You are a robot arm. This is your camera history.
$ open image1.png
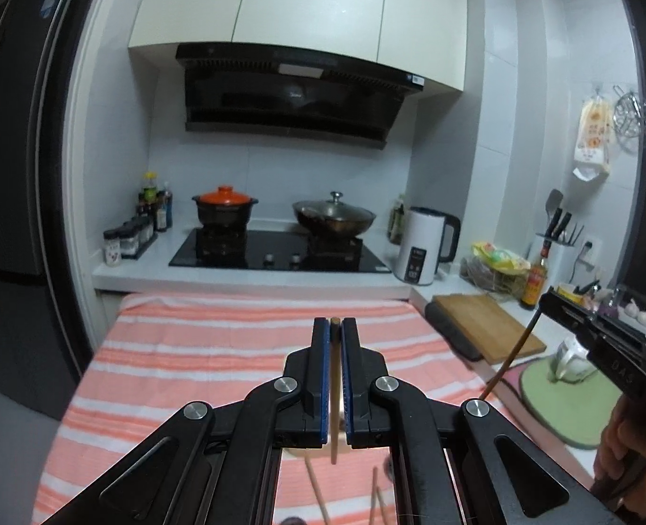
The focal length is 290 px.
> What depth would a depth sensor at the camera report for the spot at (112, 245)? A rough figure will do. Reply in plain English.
Close to 74 centimeters.
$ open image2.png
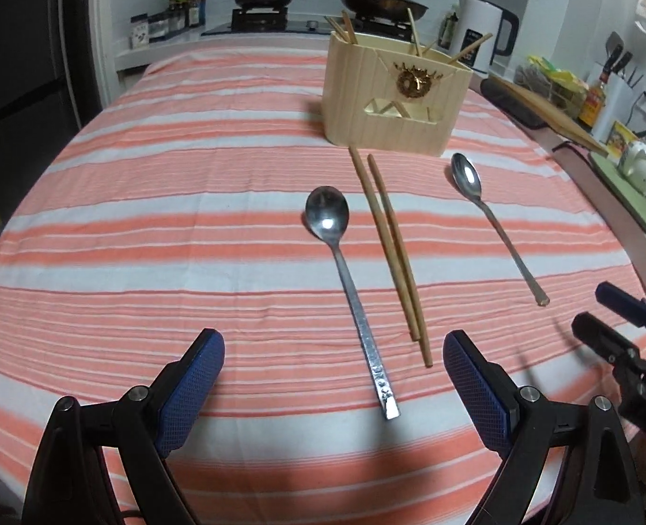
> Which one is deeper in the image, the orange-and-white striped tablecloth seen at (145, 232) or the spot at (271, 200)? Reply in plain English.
The spot at (271, 200), by depth.
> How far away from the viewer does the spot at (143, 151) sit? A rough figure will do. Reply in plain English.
Its depth is about 29 centimeters.
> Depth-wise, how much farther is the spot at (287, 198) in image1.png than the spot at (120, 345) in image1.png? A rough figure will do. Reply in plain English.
The spot at (287, 198) in image1.png sits 79 centimeters further back.
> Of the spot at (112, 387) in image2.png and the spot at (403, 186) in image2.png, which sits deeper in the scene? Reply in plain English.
The spot at (403, 186) in image2.png, by depth.
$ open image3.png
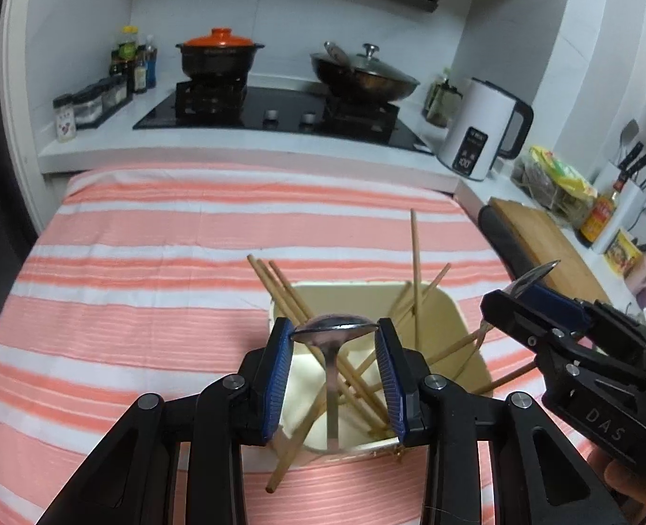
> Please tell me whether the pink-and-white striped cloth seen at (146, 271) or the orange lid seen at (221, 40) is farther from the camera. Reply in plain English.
The farther one is the orange lid.
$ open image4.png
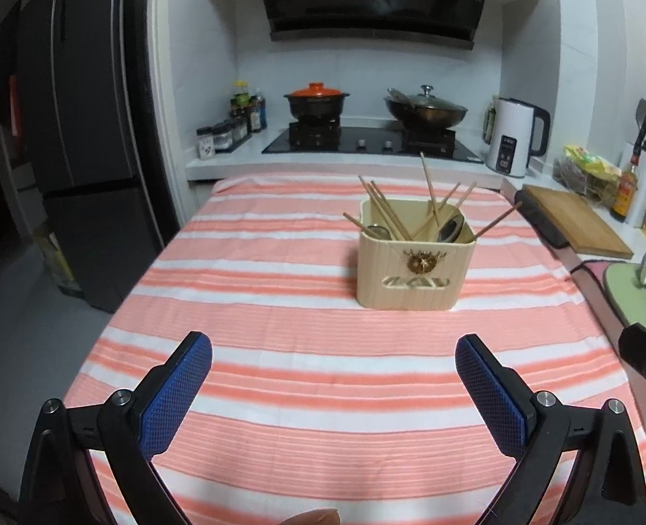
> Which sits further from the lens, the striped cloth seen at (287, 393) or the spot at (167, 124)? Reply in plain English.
It's the spot at (167, 124).
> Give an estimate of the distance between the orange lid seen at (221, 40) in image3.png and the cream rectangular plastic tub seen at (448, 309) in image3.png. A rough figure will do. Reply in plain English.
approx 78 centimeters
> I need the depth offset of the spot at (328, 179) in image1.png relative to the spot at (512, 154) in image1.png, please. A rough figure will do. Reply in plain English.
It's 41 centimeters deeper.
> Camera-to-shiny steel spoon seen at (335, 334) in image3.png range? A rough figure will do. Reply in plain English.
Close to 11 centimeters.
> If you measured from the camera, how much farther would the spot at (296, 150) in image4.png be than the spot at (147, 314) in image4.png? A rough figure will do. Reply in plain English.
The spot at (296, 150) in image4.png is farther by 49 centimeters.
